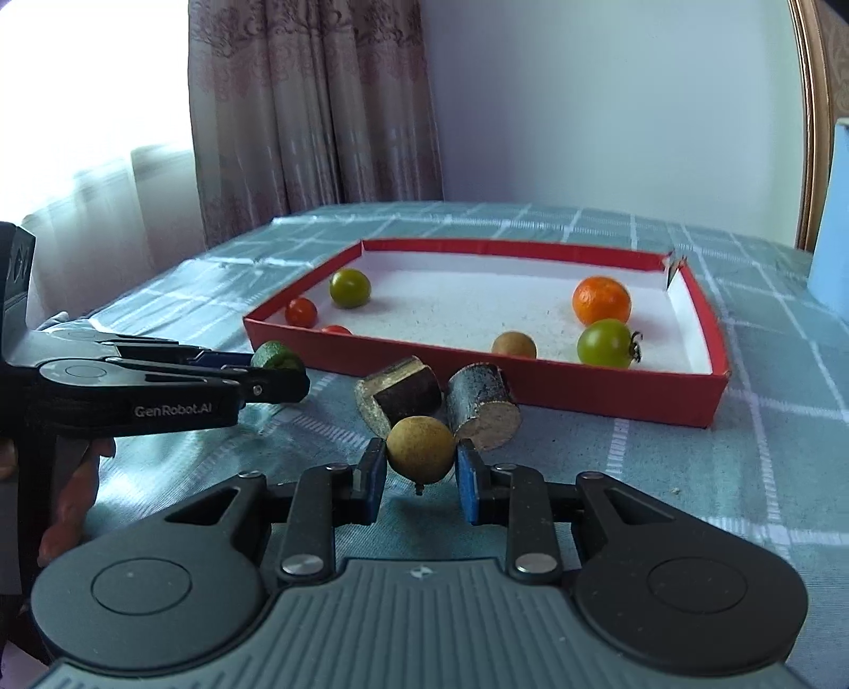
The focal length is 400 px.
<question>Which is smaller in real life, the small tan round fruit located at (419, 443) or the olive-green round tomato located at (349, 285)?</question>
<answer>small tan round fruit</answer>
<question>I need the image direction: is the small tan round fruit located at (419, 443) up or down from the tray located at (443, 297) in this shot?</question>
<answer>down</answer>
<question>Moving the small tan round fruit located at (419, 443) toward the olive-green round tomato located at (349, 285): up or down, as seen in the picture?</question>
<answer>up</answer>
<question>Compared with the small tan round fruit located at (419, 443), is the tray located at (443, 297) farther from the camera or closer to it?</question>
<answer>farther</answer>
<question>If the robot picked up the olive-green round tomato located at (349, 285) and set it down at the small tan round fruit located at (419, 443), would the object move farther from the camera or closer to the camera?</question>
<answer>closer</answer>
